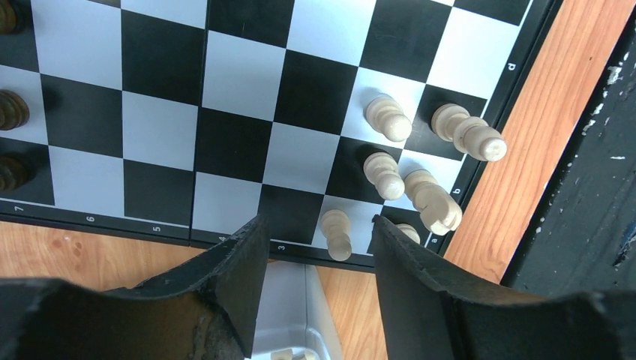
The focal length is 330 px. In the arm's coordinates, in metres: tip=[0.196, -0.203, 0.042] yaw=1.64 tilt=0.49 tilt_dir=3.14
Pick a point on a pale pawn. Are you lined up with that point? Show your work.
Pale pawn: at (380, 165)
Spot straight below the gripper: (319, 203)
Gap right in the image ≈ 0.028 m
Gap up in the image ≈ 0.024 m
Image right, in the arm's axes = (cos(yaw), sin(yaw)) = (cos(1.64), sin(1.64)) = (-0.069, 0.998)
Image up, in the arm's axes = (-sin(yaw), cos(yaw)) = (-0.998, -0.069)
Move = gap right × image right + gap up × image up = 0.028 × (-0.069, 0.998) + 0.024 × (-0.998, -0.069) = (-0.026, 0.026) m
Target = tip + move = (0.196, -0.203) + (-0.026, 0.026) = (0.170, -0.177) m
Length of the move = √((-0.026)² + 0.026²) = 0.037 m
Lined up (within 0.02 m)? 0.037 ≥ 0.02, so no
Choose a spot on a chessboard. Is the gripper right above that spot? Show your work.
Chessboard: at (197, 129)
Spot straight below the gripper: (319, 203)
Gap right in the image ≈ -0.055 m
Gap up in the image ≈ 0.039 m
Image right, in the arm's axes = (cos(yaw), sin(yaw)) = (cos(1.64), sin(1.64)) = (-0.069, 0.998)
Image up, in the arm's axes = (-sin(yaw), cos(yaw)) = (-0.998, -0.069)
Move = gap right × image right + gap up × image up = -0.055 × (-0.069, 0.998) + 0.039 × (-0.998, -0.069) = (-0.035, -0.058) m
Target = tip + move = (0.196, -0.203) + (-0.035, -0.058) = (0.161, -0.261) m
Length of the move = √((-0.035)² + (-0.058)²) = 0.068 m
Lined up (within 0.02 m)? 0.068 ≥ 0.02, so no
